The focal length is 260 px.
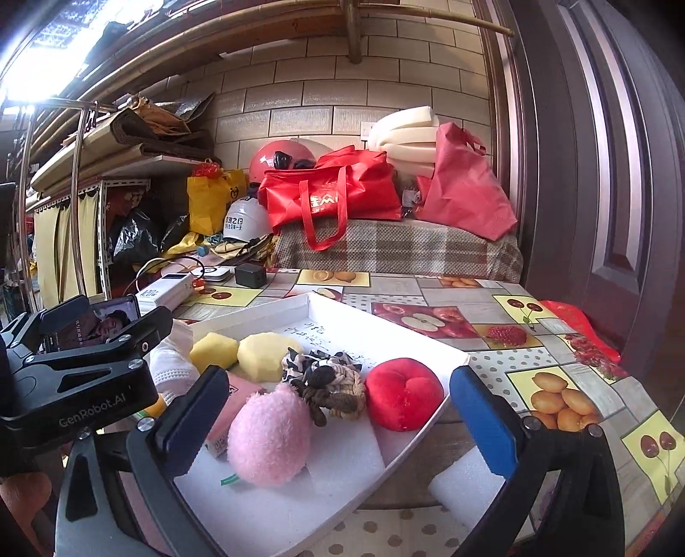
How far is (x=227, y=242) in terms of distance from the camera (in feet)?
2.773

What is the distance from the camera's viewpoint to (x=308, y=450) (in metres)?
0.149

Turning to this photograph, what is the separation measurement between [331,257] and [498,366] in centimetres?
55.1

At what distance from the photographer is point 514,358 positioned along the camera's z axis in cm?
29.3

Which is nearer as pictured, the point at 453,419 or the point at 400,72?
the point at 453,419

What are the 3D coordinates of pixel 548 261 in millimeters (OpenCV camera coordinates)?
(645, -90, 626)

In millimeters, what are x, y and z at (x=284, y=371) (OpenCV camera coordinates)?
(-52, 76, 240)

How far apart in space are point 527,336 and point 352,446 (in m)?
0.339

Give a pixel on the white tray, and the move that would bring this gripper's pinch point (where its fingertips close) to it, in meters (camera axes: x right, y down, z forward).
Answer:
(385, 341), offset (0.053, 0.024, 0.177)

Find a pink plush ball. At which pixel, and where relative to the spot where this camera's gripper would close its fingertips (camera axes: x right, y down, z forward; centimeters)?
(269,436), offset (-4.2, 4.9, 0.5)

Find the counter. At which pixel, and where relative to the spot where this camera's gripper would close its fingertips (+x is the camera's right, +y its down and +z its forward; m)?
(534, 312), offset (0.389, 0.007, 0.292)

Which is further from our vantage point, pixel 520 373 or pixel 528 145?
pixel 528 145

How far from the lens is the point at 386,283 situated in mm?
562

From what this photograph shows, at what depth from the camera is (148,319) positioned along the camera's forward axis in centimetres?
11.7

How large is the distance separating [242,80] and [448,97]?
0.925m

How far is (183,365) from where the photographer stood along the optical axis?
179 mm

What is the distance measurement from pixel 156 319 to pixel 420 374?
0.195 meters

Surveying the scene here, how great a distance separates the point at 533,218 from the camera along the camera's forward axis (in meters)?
0.614

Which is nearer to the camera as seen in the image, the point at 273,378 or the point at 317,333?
the point at 273,378

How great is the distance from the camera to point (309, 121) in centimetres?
93.0
